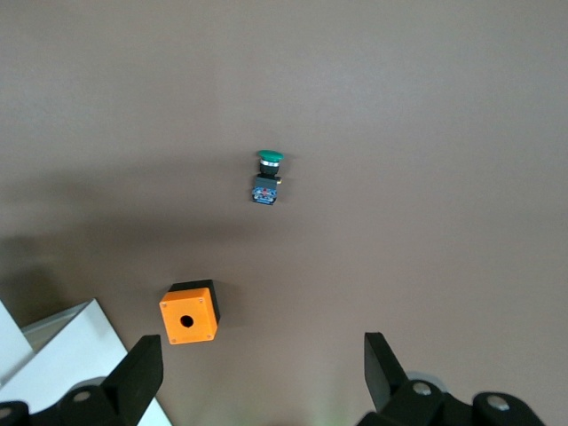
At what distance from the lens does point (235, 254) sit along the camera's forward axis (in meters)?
0.58

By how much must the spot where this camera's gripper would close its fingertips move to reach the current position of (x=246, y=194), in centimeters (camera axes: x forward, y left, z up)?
(38.7, 5.3, 9.1)

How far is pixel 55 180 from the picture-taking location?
54.6cm

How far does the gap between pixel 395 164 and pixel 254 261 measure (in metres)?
0.28

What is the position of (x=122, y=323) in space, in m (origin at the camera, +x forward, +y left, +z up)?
(0.614, 0.293, -0.196)

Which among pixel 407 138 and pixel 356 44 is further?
pixel 407 138

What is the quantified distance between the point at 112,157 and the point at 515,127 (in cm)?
62.3

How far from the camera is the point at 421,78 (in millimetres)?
500

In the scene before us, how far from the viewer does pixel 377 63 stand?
1.625 feet

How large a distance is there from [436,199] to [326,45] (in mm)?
291

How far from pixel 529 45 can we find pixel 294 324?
0.56 meters

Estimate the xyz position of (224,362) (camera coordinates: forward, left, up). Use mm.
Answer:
(635, 113, -275)

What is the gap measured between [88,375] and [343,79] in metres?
0.59

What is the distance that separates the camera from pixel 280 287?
23.36 inches

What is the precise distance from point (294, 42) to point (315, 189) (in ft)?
0.71

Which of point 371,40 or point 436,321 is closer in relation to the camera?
point 371,40

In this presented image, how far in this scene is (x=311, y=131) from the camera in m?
0.52

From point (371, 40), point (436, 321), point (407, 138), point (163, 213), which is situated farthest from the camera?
point (436, 321)

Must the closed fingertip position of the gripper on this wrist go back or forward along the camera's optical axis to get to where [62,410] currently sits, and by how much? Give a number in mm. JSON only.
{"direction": "back", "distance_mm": 66}

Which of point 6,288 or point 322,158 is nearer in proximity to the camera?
point 322,158

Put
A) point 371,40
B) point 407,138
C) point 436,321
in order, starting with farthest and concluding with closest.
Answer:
point 436,321
point 407,138
point 371,40

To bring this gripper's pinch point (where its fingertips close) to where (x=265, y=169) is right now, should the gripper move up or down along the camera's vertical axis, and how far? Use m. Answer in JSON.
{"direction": "up", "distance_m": 0.126}

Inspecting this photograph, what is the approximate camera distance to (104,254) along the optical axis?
57.9 cm

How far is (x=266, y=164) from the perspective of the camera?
0.51 meters

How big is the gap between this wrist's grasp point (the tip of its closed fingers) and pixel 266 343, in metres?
0.49

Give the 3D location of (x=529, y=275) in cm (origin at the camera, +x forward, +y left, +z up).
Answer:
(58.2, -41.6, -10.5)

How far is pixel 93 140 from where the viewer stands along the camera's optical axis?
52.9 cm
